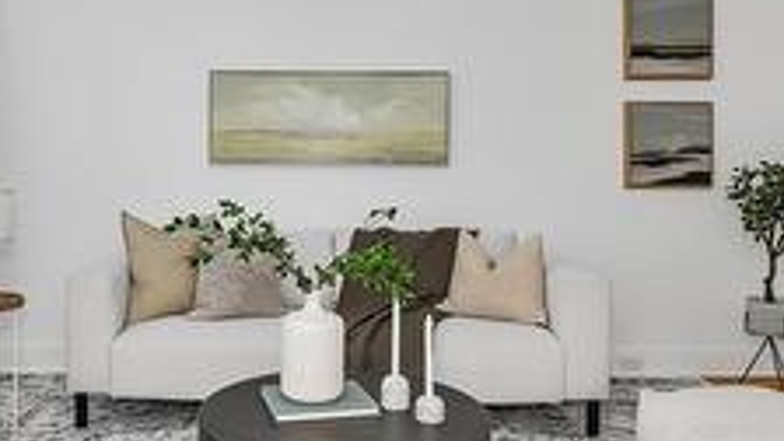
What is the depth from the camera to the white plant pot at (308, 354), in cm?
235.5
